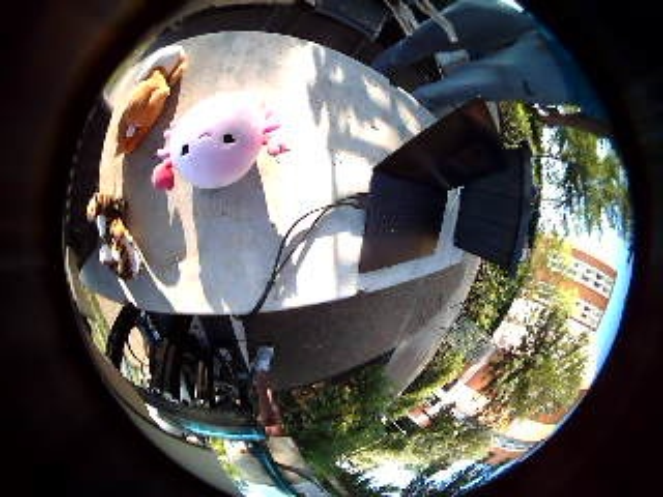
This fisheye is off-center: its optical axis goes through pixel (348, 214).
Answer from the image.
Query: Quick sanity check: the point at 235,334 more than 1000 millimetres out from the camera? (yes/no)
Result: No.
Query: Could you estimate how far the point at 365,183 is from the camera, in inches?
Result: 12.9 inches.
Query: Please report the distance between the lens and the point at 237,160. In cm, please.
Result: Roughly 14.6 centimetres from the viewpoint.
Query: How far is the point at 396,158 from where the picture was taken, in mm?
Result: I'd estimate 270 millimetres.
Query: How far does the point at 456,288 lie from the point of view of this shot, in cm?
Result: The camera is 230.8 centimetres from the point at 456,288.
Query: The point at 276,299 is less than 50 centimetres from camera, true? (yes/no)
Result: Yes.
